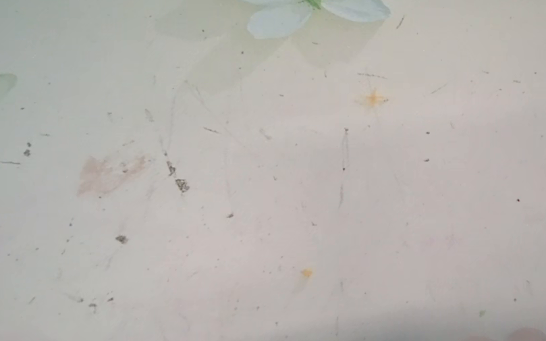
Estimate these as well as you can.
- i need the depth for the spot at <497, 2>
Measure in millimetres. Number only.
= 288
- Which one is less deep in the scene, the spot at <484, 249> or the spot at <413, 57>?
= spot at <484, 249>
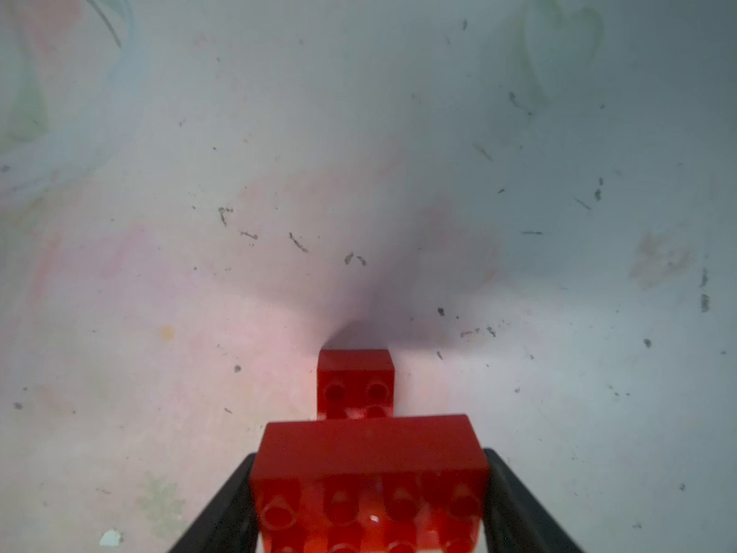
- i need the depth for the spot at <267, 537>
Measure in millimetres. Number only.
= 78
- Which one is less deep in the scene, the spot at <655, 497> or the spot at <458, 138>?
= spot at <458, 138>
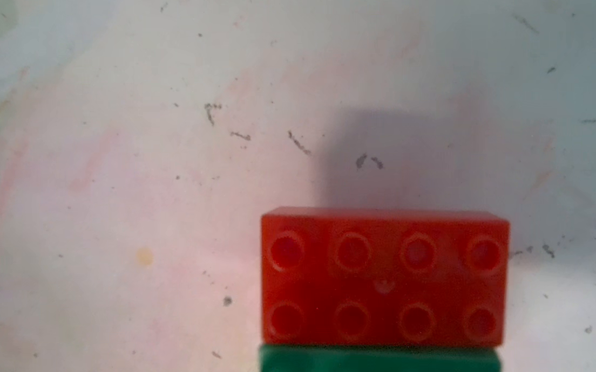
- i need the depth for the spot at <474, 290>
Measure in millimetres. Number only.
= 76
- Which one is less deep in the scene, the spot at <140, 323> or the spot at <277, 321>?
= spot at <277, 321>
